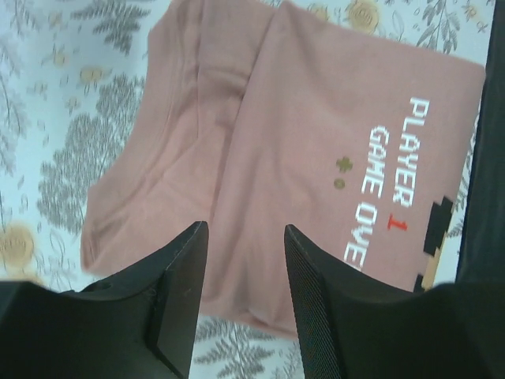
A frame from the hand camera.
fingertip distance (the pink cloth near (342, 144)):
11.0 centimetres
